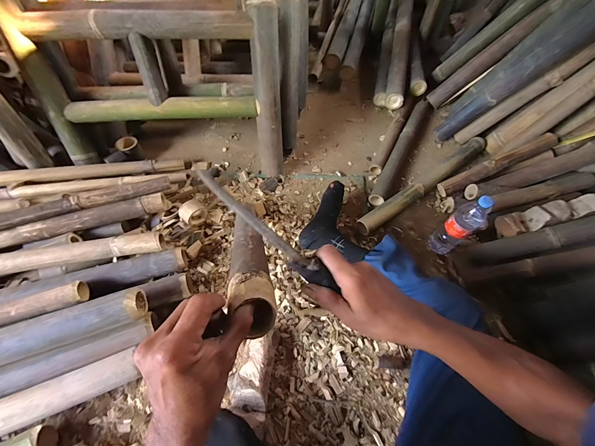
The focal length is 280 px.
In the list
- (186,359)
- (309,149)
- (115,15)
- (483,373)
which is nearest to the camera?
(186,359)

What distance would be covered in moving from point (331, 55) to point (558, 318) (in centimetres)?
126.8

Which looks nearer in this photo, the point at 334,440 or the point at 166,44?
the point at 334,440

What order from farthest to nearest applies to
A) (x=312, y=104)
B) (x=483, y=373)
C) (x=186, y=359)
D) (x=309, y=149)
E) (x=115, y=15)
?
(x=312, y=104) → (x=309, y=149) → (x=115, y=15) → (x=483, y=373) → (x=186, y=359)

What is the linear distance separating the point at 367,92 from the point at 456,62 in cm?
38.4

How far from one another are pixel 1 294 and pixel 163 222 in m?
0.396

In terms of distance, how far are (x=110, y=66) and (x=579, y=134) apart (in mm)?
1612

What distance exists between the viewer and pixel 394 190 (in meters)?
0.968

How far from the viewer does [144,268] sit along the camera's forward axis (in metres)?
0.721

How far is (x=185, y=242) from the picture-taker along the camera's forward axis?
0.806m

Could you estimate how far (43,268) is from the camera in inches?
28.20

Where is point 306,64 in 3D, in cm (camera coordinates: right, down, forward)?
(3.7, -67.9, 118.4)

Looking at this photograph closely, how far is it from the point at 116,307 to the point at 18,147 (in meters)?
0.626

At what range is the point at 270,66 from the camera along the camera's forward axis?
79.1 centimetres

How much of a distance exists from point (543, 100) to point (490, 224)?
0.487 metres

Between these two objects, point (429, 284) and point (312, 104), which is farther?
point (312, 104)

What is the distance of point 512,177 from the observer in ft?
3.027

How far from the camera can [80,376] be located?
58.8 cm

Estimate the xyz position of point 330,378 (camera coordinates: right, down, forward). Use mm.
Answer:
(77, 368, 655)

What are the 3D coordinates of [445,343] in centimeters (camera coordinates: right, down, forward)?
(16.7, 13.6, 31.2)

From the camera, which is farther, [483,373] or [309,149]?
[309,149]

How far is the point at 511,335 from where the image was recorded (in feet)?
2.268

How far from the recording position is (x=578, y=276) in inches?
28.35
